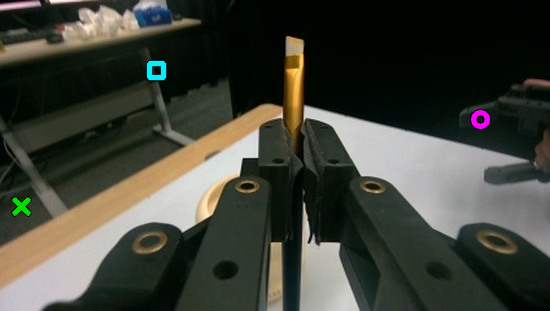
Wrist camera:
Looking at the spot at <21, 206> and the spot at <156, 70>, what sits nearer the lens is the spot at <21, 206>.
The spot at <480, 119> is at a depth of 0.35 m.
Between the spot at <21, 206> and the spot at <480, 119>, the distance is 1.96 m.
